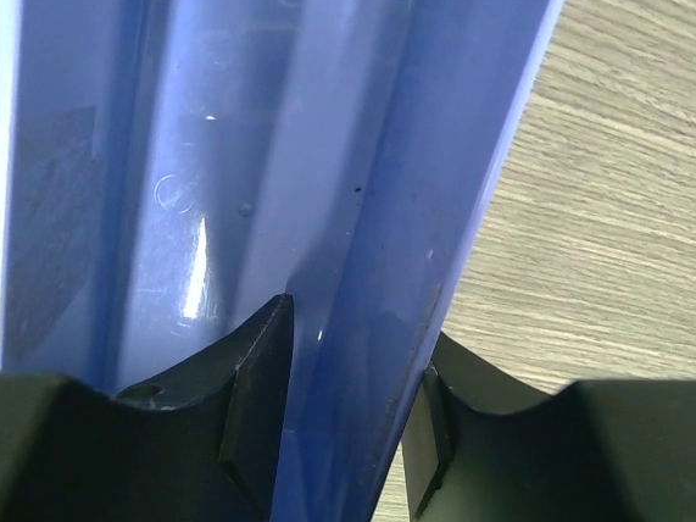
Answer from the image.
Question: Give me the depth of the spot at pixel <160, 71>. Report lengths in inches.
Answer: The depth is 5.0 inches.

Question: Give me the depth of the spot at pixel <339, 472>. Report lengths in inches.
Answer: The depth is 4.9 inches.

Question: Give me the depth of the spot at pixel <672, 495>. Report lengths in inches.
Answer: The depth is 1.2 inches.

Question: Give me the depth of the spot at pixel <555, 157>. Report lengths in inches.
Answer: The depth is 6.1 inches.

Question: Give me the depth of the spot at pixel <176, 265>. Report lengths in inches.
Answer: The depth is 5.8 inches.

Question: Give me the depth of the spot at pixel <634, 106>. Report lengths in inches.
Answer: The depth is 6.0 inches.

